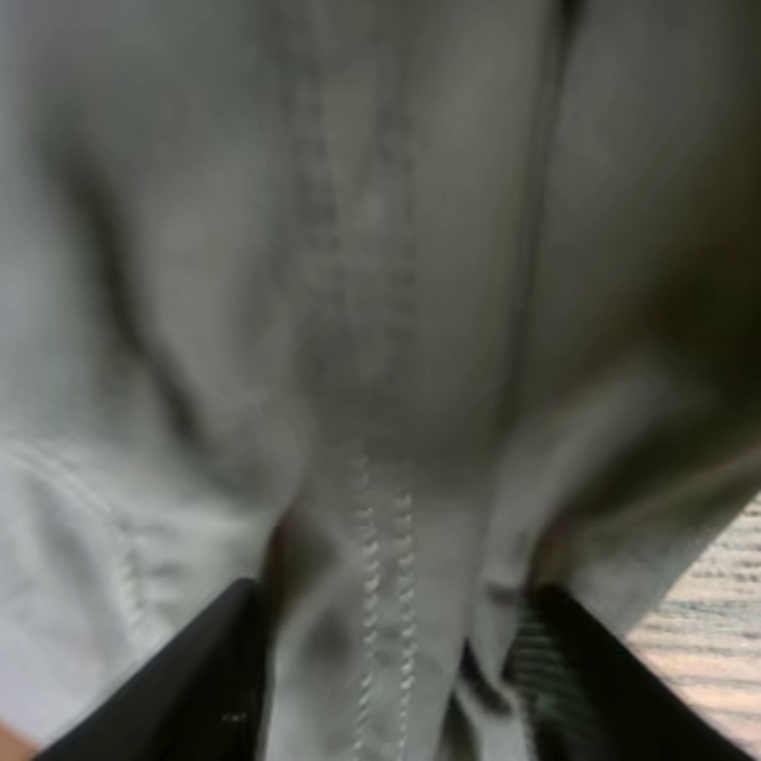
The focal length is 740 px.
lateral delta fingertips to the grey cloth seen at [342, 272]
Probably 6 mm to the left.
From the fingertips, how far forward (along the gripper axis) is the grey cloth seen at [342, 272]?
Roughly 12 mm.
